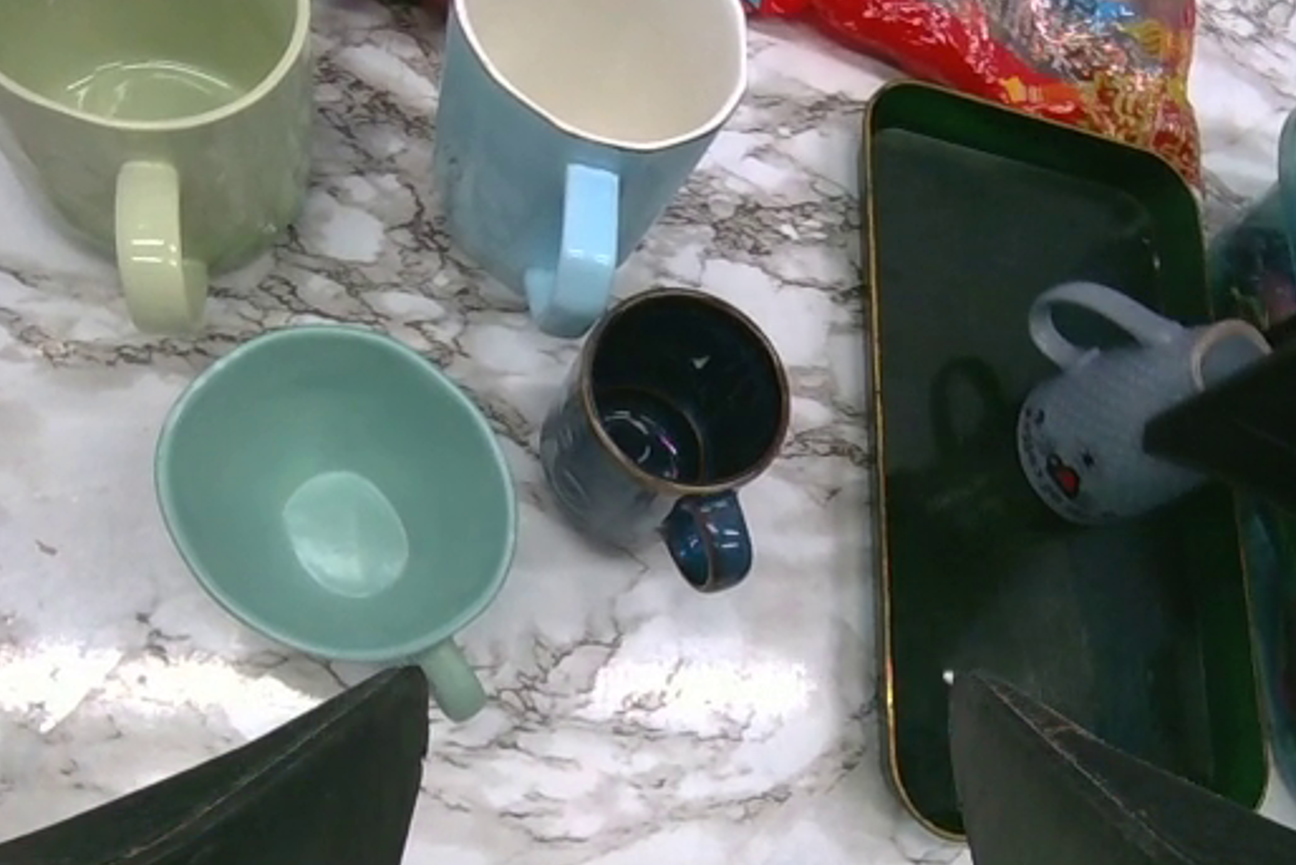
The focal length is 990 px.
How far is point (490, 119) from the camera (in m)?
0.263
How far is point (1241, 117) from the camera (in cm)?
53.2
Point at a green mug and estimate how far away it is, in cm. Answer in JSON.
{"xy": [117, 79], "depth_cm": 30.8}
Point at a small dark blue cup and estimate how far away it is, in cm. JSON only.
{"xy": [671, 412], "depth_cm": 34.7}
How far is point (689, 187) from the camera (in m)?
0.394
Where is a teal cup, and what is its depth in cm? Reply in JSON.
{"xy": [331, 495], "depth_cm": 31.7}
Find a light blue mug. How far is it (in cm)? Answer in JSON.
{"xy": [591, 92], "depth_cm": 27.5}
